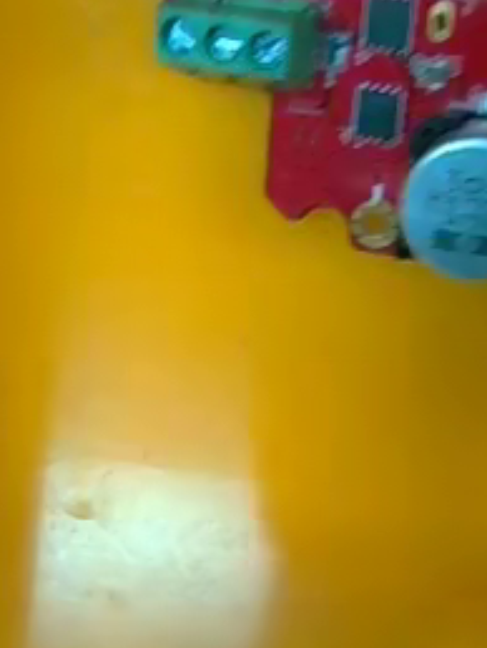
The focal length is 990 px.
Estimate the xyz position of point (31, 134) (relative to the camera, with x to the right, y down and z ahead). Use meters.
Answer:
(-0.028, -0.025, 0.135)

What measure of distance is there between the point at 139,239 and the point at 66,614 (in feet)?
0.221

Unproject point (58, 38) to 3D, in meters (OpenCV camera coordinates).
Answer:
(-0.023, -0.036, 0.129)

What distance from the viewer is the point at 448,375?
139mm

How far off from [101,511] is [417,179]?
0.263 ft

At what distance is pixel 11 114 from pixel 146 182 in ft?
0.064

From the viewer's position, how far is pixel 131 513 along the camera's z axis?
0.512 feet

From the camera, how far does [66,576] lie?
0.162 metres

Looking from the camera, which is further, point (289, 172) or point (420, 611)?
point (420, 611)

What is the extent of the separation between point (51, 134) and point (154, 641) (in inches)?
3.33

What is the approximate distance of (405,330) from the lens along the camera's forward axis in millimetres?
137

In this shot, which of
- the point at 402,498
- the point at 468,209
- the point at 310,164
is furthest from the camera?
the point at 402,498

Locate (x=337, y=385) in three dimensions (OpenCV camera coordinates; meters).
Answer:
(0.014, 0.009, 0.142)

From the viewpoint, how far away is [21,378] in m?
0.149

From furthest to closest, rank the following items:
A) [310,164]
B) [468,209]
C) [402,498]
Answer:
[402,498]
[310,164]
[468,209]

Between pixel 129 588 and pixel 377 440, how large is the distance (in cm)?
4.9

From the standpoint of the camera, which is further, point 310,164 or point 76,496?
point 76,496

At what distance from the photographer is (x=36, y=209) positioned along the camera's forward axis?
13.8 centimetres

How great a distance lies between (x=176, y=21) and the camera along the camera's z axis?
109mm

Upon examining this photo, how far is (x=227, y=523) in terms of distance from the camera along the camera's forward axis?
154 millimetres

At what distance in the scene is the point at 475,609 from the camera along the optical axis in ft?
0.505

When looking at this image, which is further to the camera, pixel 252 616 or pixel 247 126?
pixel 252 616

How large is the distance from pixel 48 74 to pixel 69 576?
80 millimetres
